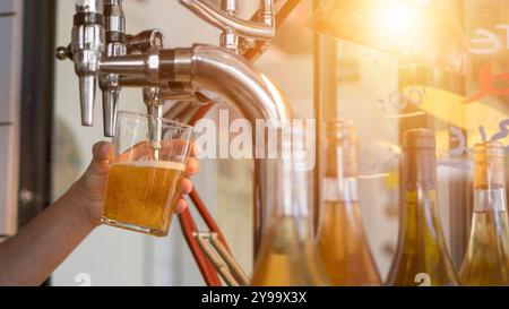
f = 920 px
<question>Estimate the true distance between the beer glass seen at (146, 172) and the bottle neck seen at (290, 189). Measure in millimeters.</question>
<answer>Roughly 338 mm</answer>
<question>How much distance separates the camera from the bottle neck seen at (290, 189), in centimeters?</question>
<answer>Roughly 88.4 cm</answer>
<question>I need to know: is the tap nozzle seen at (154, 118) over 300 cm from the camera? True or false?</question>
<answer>False</answer>
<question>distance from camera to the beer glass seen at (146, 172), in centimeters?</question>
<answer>Roughly 117.5 cm</answer>
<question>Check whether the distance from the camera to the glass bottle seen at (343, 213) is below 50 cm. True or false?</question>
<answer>False</answer>
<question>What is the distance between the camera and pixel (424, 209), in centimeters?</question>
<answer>Roughly 103.5 cm</answer>
